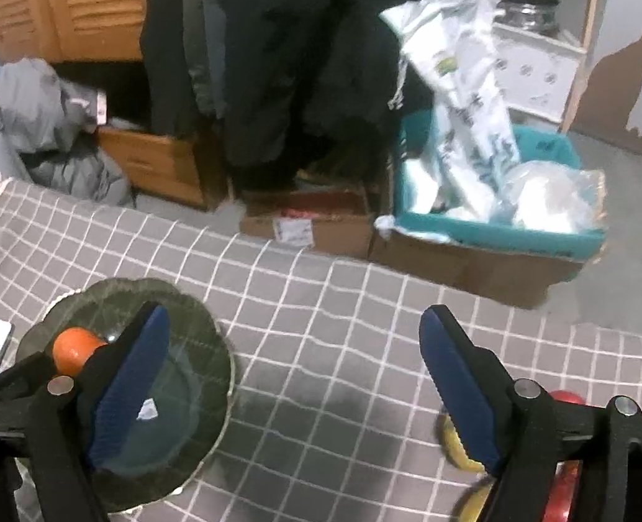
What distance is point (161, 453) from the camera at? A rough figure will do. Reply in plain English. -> Somewhere near 0.29 meters.
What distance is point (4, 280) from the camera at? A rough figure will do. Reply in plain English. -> Somewhere near 0.39 meters.
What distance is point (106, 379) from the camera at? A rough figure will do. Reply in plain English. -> Somewhere near 0.07 meters.
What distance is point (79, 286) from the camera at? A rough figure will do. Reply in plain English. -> Somewhere near 0.40 meters.
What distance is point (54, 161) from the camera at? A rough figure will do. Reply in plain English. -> Somewhere near 0.74 meters.
